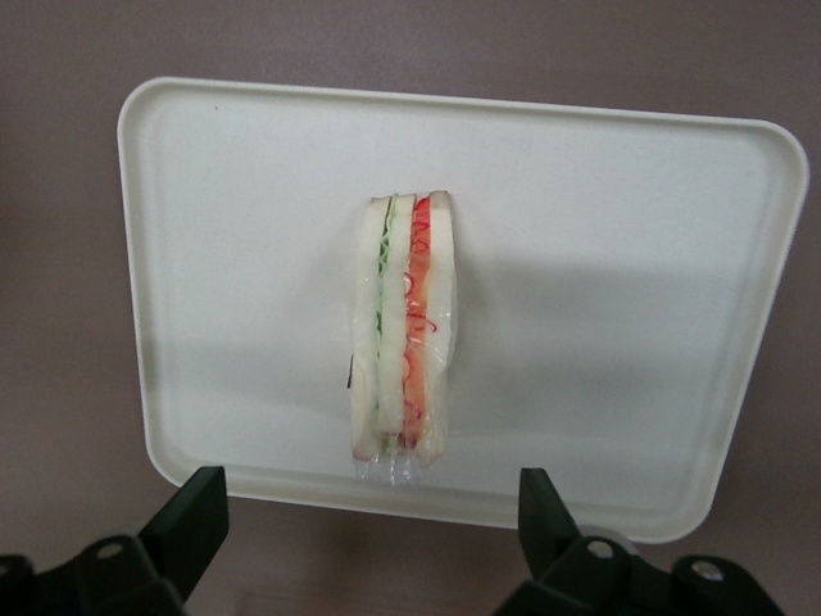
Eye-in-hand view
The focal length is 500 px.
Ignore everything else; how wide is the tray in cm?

Around 26.7 centimetres

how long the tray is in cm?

Around 37.8 centimetres

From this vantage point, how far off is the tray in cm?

Around 29.5 centimetres

